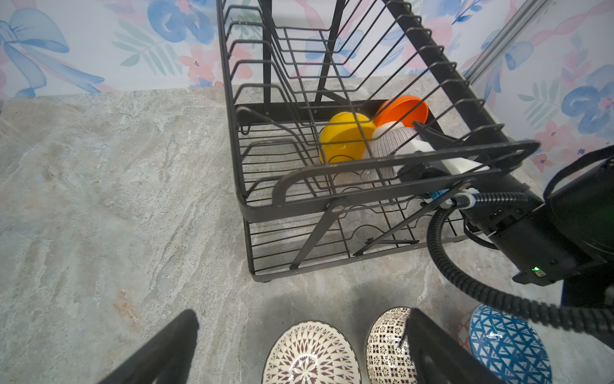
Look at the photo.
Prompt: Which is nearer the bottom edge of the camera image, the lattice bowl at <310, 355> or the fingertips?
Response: the lattice bowl at <310, 355>

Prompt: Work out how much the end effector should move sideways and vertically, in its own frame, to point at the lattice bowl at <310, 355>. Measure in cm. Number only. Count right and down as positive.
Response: 1.4, 22.0

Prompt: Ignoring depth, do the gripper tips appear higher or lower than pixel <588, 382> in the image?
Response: higher

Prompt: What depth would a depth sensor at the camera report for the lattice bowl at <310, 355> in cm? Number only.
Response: 28.9

